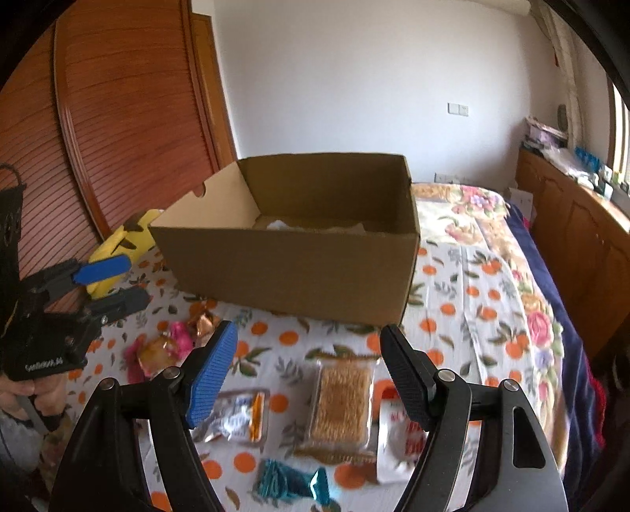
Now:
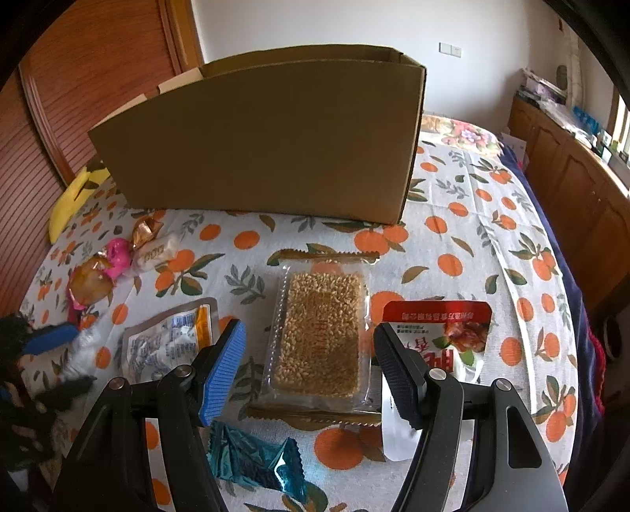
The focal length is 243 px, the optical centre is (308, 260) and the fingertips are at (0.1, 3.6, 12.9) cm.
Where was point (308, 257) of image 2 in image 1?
[334, 358]
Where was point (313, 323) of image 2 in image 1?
[337, 401]
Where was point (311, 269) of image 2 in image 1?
[336, 366]
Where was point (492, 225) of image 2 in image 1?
[475, 319]
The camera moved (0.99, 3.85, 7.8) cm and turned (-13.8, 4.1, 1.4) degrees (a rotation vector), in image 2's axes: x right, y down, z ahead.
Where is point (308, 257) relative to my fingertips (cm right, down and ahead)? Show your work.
In image 1: (334, 358)
Lens distortion: too large to triangulate
Depth: about 14.6 cm
Right of the camera = (x - centre x) * depth / focal length = (308 - 308) * 14.6 / 243 = 0.0 cm
Down from the camera = (y - centre y) * depth / focal length = (257 - 260) * 14.6 / 243 = -0.2 cm
Offset = (right, down, depth) - fingertips = (0.0, -0.2, 14.6) - (0.1, 3.6, 12.9) = (-0.1, -3.8, 1.7) cm
If I closed now, would that point be between the fingertips? no
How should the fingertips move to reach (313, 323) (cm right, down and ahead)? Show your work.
In image 1: (337, 401)
Lens distortion: too large to triangulate
Depth: about 11.5 cm
Right of the camera = (x - centre x) * depth / focal length = (313 - 308) * 11.5 / 243 = 0.2 cm
Down from the camera = (y - centre y) * depth / focal length = (323 - 260) * 11.5 / 243 = 3.0 cm
Offset = (right, down, depth) - fingertips = (0.2, 3.0, 11.5) - (0.1, 3.6, 12.9) = (0.1, -0.6, -1.4) cm
If I closed now, would that point be between the fingertips? yes
